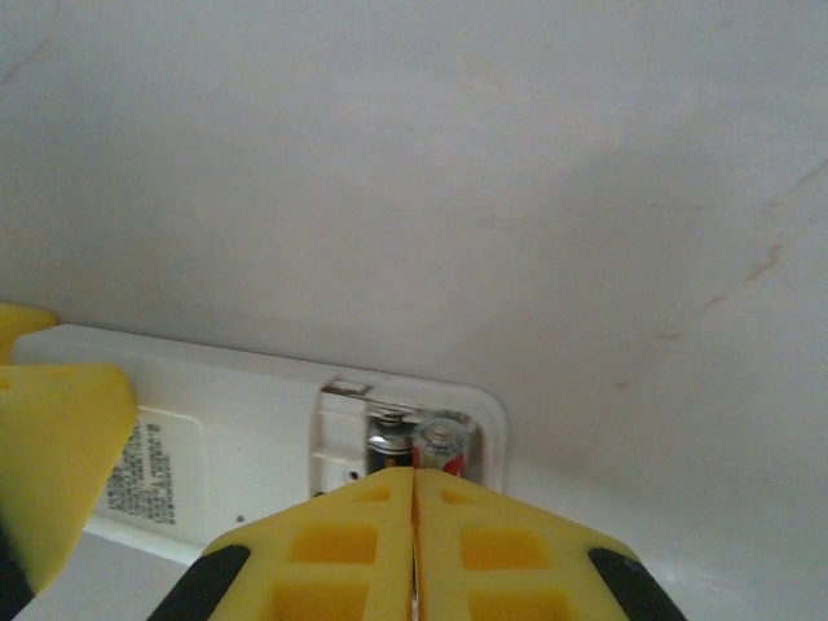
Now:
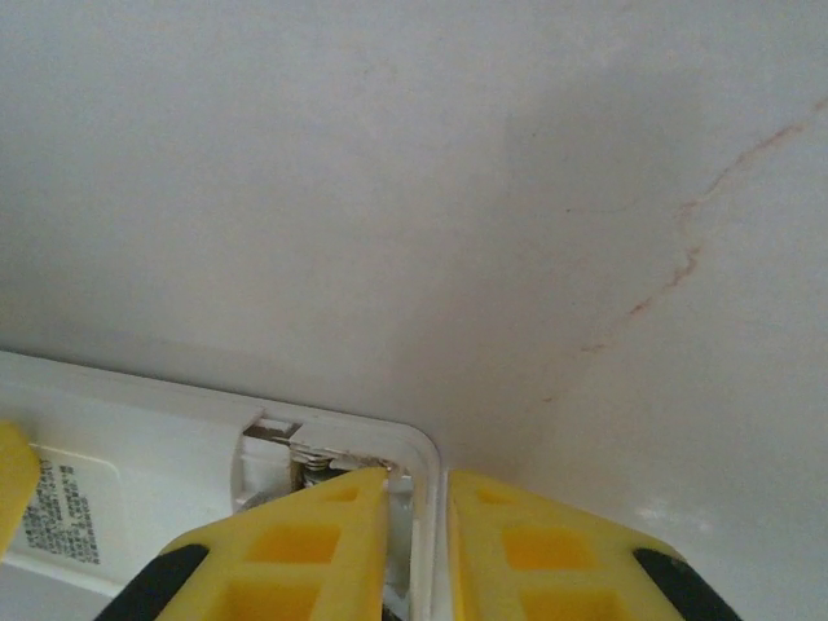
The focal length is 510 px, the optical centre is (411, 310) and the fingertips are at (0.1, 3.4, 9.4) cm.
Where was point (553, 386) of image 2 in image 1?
[626, 370]
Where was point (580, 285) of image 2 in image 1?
[659, 275]
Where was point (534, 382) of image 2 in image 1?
[608, 365]
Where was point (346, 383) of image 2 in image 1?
[421, 352]
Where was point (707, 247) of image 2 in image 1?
[788, 244]
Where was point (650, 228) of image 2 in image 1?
[732, 223]
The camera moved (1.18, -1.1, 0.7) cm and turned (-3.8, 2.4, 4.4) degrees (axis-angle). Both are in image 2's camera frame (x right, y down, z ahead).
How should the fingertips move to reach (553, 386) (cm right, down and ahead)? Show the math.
In image 1: (626, 370)
Lens distortion: small
With the camera's turn undone = (626, 370) rotated by (3.8, -2.4, -4.4) degrees = (603, 320)
Parallax in y = 320 - 386 = -66 px
Pixels from centre = 320 - 310 = 10 px
Depth = (focal length × move down - pixels from centre × move ahead) / parallax = (510 × (-1.1) - 10 × 0.7) / (-66) = (-561 - 7) / (-66) = -568 / (-66) = 8.6 cm
Right of the camera = (x - centre x) × depth / focal length = (553 - 411) × 8.6 / 510 = 2.4 cm
Down from the camera = (y - centre y) × depth / focal length = (386 - 310) × 8.6 / 510 = 1.3 cm
Offset = (right, down, depth) - fingertips = (2.4, 1.3, 8.6) - (0.1, 3.4, 9.4) = (2.3, -2.1, -0.8) cm
Would closing now pinch that exact spot? no
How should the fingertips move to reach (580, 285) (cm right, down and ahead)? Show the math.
In image 1: (659, 275)
Lens distortion: small
With the camera's turn undone = (659, 275) rotated by (3.8, -2.4, -4.4) degrees = (630, 224)
Parallax in y = 224 - 285 = -61 px
Pixels from centre = 224 - 310 = -86 px
Depth = (focal length × move down - pixels from centre × move ahead) / parallax = (510 × (-1.1) - (-86) × 0.7) / (-61) = (-561 - (-60.2)) / (-61) = -500.8 / (-61) = 8.2 cm
Right of the camera = (x - centre x) × depth / focal length = (580 - 411) × 8.2 / 510 = 2.7 cm
Down from the camera = (y - centre y) × depth / focal length = (285 - 310) × 8.2 / 510 = -0.4 cm
Offset = (right, down, depth) - fingertips = (2.7, -0.4, 8.2) - (0.1, 3.4, 9.4) = (2.6, -3.8, -1.2) cm
Would closing now pinch that exact spot? no
